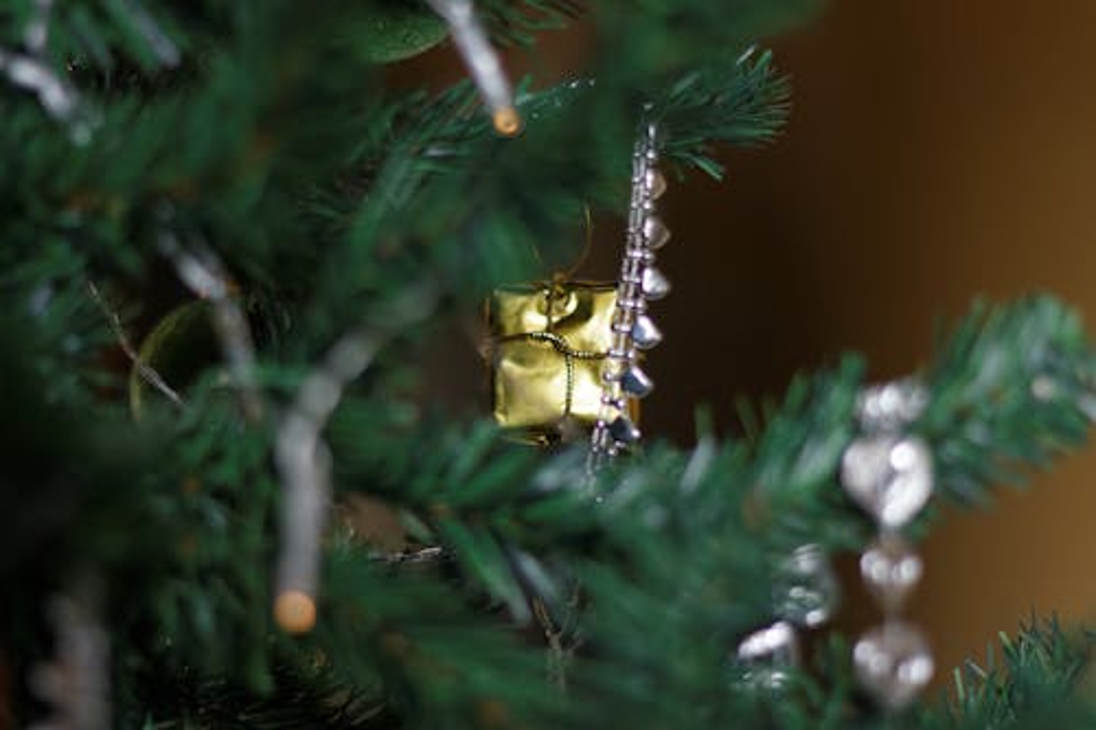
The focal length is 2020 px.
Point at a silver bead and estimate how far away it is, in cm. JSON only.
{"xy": [888, 476], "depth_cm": 27.1}
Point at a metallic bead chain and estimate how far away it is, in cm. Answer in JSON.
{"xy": [634, 305], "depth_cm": 37.9}
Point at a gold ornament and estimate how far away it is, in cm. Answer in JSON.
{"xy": [549, 356], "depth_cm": 39.0}
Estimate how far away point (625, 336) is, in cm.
37.8
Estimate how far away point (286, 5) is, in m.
0.242
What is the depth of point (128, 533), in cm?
24.6
